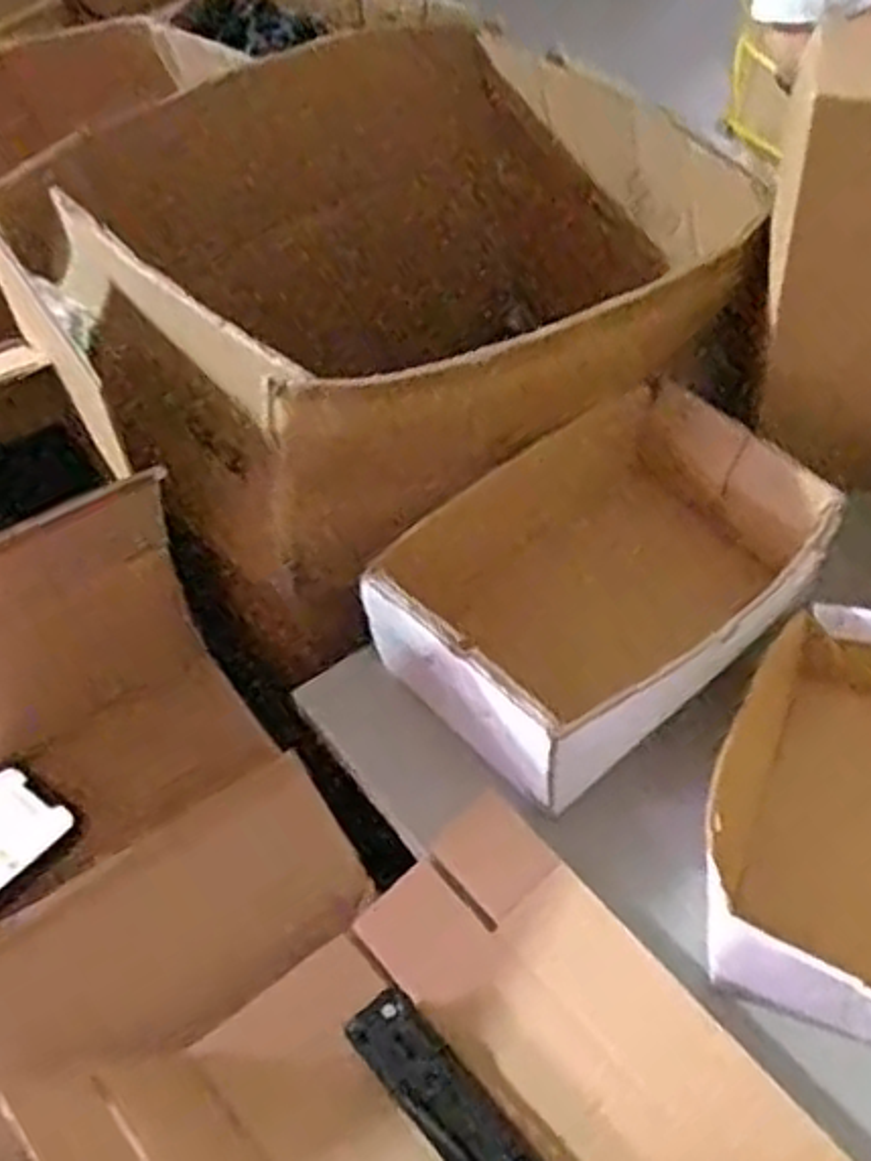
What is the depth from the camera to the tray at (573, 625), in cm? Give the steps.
Opposite edges: (438, 716), (759, 436)
Actual span across the view: about 26.7 cm
Span in pixels = sqrt((759 - 438)^2 + (716 - 436)^2) = 426 px
Focal length: about 1190 px
Depth = focal length * actual span / span in pixels = 1190 * 26.7 / 426 = 74.6 cm
